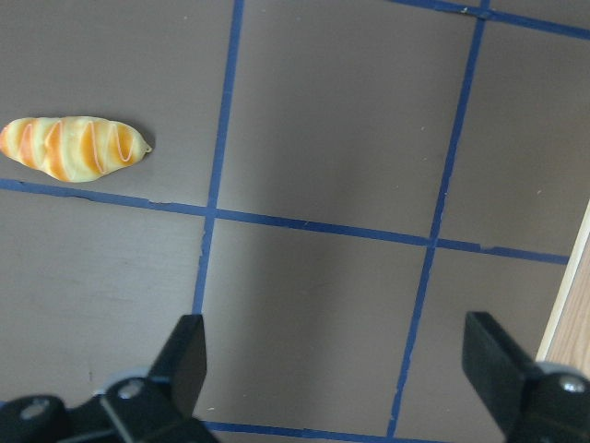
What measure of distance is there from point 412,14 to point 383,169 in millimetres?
157

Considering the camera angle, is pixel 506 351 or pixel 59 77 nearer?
pixel 506 351

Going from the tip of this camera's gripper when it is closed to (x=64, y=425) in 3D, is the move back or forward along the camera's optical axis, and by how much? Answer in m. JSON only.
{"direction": "back", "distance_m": 0.065}

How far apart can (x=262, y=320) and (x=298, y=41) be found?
0.294 meters

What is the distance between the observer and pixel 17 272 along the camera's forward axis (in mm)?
445

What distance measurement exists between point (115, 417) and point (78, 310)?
0.420m

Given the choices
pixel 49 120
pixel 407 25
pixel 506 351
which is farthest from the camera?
pixel 407 25

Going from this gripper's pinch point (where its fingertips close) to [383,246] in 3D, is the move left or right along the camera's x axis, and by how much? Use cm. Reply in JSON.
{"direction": "right", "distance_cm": 7.5}

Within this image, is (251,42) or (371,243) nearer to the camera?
(251,42)

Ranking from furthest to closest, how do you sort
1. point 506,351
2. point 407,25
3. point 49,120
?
point 407,25 → point 49,120 → point 506,351

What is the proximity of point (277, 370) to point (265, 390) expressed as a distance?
0.027 metres

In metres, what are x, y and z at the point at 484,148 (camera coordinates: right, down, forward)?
(0.193, -0.076, 0.458)

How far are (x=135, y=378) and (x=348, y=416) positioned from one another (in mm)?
445

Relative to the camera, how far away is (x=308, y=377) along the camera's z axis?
48.6cm

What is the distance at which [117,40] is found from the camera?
41.7cm

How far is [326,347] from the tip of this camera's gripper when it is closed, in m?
0.339

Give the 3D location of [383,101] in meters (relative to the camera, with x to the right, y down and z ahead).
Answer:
(0.083, -0.121, 0.443)

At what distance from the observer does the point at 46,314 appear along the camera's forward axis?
454 mm

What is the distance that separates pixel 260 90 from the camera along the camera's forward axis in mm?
434

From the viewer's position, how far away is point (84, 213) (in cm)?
44.0

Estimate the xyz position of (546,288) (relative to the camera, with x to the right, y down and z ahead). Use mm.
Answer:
(277, 78, 489)

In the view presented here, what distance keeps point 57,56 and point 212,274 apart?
0.858ft

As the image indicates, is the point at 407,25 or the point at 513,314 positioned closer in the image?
the point at 407,25

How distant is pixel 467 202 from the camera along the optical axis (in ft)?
1.529

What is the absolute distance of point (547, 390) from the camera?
0.326ft

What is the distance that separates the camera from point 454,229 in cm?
46.9

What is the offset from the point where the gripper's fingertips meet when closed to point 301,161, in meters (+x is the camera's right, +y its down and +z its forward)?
(-0.012, -0.100, 0.288)
